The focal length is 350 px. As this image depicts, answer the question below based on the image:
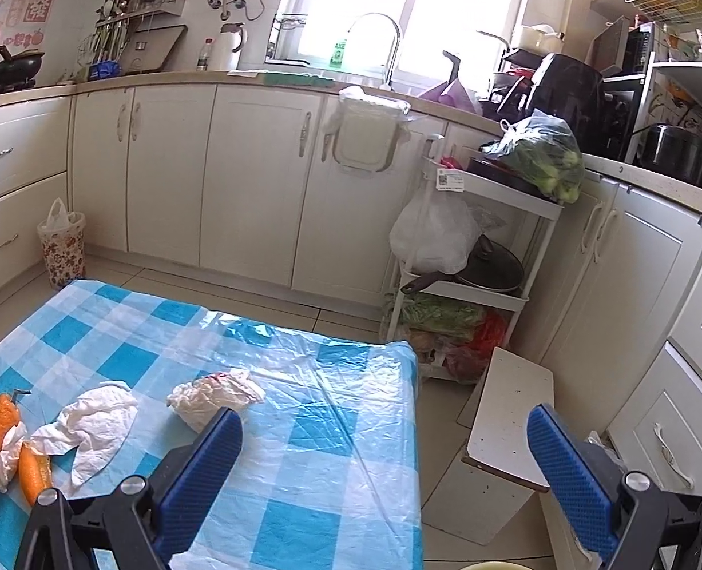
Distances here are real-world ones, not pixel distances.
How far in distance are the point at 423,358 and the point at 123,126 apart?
1.35 m

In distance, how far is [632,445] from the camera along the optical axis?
415mm

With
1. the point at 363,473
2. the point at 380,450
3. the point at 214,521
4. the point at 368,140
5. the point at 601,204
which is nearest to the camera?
the point at 214,521

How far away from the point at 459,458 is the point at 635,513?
1.854 ft

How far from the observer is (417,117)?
33.85 inches

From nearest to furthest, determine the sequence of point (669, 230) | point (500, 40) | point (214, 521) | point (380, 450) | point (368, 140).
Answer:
point (214, 521)
point (380, 450)
point (669, 230)
point (368, 140)
point (500, 40)

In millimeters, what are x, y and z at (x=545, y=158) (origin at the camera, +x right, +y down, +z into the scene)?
(428, -297, 670)

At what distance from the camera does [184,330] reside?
377 mm

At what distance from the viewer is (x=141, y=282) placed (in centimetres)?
122.1

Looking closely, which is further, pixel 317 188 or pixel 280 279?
pixel 280 279

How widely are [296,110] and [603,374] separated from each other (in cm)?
106.2

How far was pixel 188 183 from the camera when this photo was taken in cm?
110.4

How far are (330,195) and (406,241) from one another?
31.7 cm

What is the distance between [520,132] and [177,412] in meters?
0.87

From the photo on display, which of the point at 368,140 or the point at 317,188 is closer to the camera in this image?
the point at 368,140

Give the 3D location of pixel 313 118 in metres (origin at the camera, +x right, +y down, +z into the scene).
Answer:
(-0.120, -0.503, 0.974)

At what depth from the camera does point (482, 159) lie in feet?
2.69

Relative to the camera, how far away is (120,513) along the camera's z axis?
54 mm

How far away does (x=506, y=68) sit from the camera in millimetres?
1193

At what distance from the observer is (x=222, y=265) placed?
1.23 metres

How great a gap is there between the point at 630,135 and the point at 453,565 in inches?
48.91

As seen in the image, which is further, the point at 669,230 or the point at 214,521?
the point at 669,230

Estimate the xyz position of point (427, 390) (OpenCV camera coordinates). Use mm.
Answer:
(225, 313, 994)
